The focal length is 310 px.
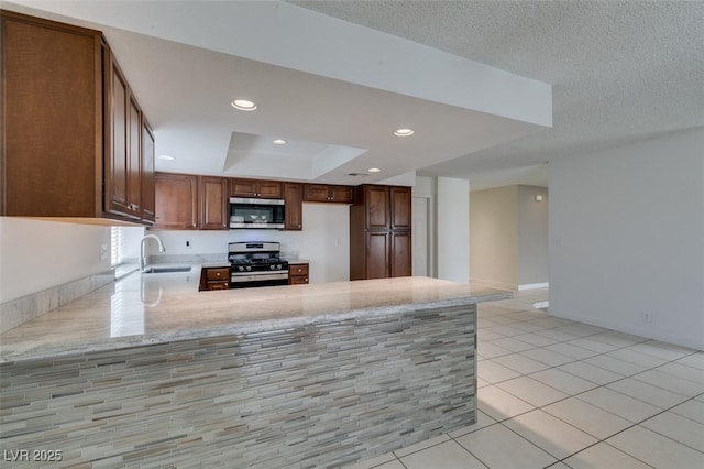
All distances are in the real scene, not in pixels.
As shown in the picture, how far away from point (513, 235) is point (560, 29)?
6078mm

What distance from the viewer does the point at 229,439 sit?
1.58 meters

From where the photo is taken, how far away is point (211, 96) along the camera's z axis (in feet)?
6.03

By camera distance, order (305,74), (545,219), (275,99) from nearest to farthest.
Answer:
(305,74)
(275,99)
(545,219)

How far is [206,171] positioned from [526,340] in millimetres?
4552

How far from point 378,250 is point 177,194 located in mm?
3018

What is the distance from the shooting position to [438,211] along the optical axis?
20.6ft

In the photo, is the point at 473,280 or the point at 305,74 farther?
the point at 473,280

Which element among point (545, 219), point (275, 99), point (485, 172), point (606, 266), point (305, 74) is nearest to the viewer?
point (305, 74)

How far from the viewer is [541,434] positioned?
2.05m

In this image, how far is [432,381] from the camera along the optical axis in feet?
6.89

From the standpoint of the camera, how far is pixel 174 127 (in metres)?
2.40

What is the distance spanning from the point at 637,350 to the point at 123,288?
5052mm

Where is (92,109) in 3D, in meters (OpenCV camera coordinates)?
(-1.10, -0.53, 1.34)

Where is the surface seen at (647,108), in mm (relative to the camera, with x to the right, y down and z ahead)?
(2683, -1144, 2848)

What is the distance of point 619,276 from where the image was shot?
413 cm

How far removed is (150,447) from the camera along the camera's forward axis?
4.67 feet

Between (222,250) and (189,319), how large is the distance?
3.58 m

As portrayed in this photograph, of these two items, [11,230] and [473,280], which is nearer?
[11,230]

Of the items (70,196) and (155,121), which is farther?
(155,121)

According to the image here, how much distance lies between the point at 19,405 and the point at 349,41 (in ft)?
7.07

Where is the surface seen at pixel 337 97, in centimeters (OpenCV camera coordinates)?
(-9, -80, 184)

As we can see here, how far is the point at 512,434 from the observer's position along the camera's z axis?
6.76 feet
